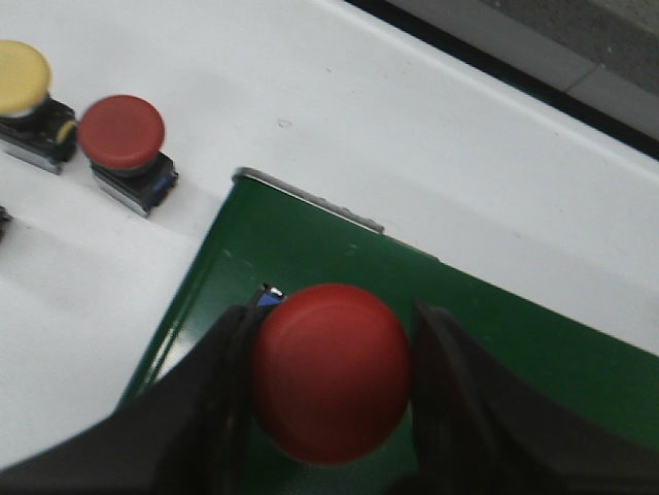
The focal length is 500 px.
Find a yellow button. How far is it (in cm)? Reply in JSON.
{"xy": [21, 77], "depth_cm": 23.0}
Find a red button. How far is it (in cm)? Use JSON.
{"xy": [330, 376], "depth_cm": 11.0}
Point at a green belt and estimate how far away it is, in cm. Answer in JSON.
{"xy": [515, 352], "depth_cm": 25.1}
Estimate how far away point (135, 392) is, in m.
0.208
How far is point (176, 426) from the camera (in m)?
0.070
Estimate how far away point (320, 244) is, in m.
0.245
